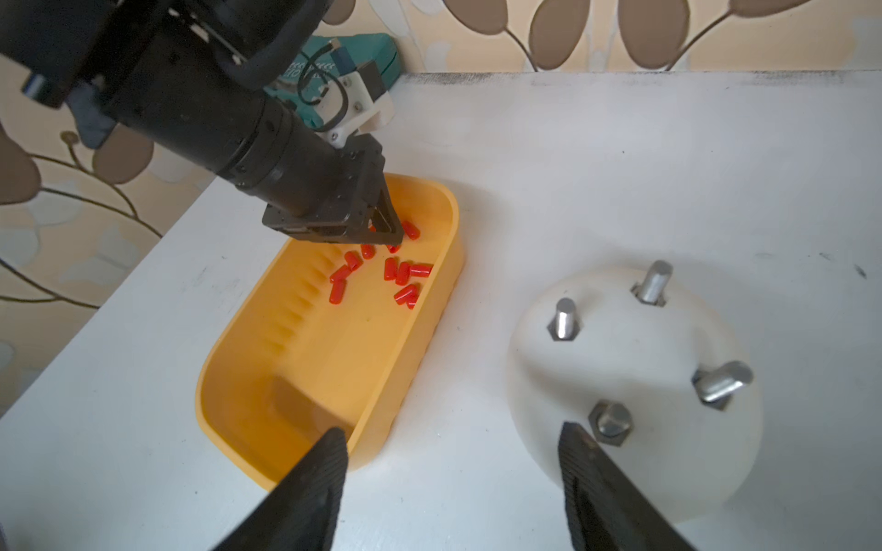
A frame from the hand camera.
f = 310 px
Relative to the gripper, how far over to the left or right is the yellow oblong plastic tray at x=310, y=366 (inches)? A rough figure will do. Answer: 5 in left, approximately.
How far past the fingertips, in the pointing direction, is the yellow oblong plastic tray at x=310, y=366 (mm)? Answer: I'd say 170 mm.
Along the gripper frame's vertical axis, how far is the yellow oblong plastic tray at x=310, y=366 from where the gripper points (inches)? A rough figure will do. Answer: The gripper should go 5 in down.
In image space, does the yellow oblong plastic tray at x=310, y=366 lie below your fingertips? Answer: No.
